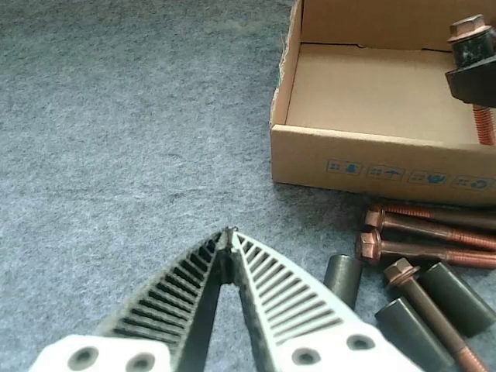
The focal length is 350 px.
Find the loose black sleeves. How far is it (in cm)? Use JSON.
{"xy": [344, 278], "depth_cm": 17.6}
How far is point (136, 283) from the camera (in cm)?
19.8
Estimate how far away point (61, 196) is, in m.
0.234
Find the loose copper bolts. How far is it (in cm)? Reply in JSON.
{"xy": [434, 225], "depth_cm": 19.7}
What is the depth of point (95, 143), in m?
0.258
